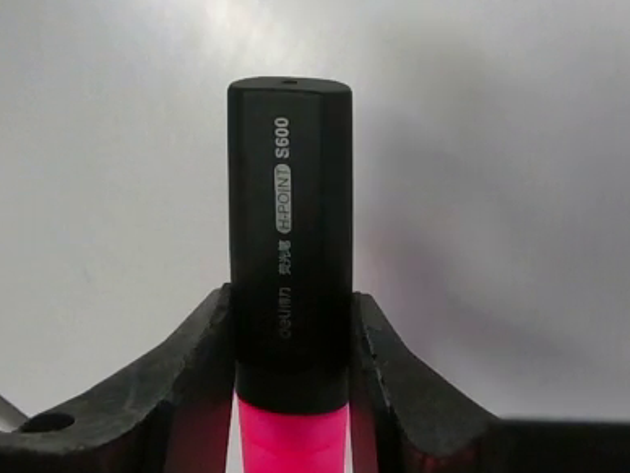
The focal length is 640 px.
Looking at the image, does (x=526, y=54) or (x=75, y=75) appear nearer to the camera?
(x=526, y=54)

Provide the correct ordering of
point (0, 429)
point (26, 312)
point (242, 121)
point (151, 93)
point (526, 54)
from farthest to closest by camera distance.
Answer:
1. point (0, 429)
2. point (26, 312)
3. point (151, 93)
4. point (526, 54)
5. point (242, 121)

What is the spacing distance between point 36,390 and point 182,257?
0.09m

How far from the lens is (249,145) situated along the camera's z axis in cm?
12.0

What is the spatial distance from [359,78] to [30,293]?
0.427 ft

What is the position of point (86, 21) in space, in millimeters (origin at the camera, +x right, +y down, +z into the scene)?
(-61, -57, 168)

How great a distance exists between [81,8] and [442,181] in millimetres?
105

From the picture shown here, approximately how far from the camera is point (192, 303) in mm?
200

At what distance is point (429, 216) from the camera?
17.3 centimetres

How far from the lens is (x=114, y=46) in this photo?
0.555 feet

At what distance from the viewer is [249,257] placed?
12.8 cm

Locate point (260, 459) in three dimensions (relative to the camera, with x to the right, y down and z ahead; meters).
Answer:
(-0.012, 0.050, 0.143)

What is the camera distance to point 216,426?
10.6 cm

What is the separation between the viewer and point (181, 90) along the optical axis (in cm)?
17.1

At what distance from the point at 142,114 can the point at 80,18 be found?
0.03 metres

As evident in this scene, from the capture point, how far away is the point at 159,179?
0.18m

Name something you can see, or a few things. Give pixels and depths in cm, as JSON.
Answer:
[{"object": "pink cap", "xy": [294, 455], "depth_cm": 13.9}]

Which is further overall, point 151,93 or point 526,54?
point 151,93
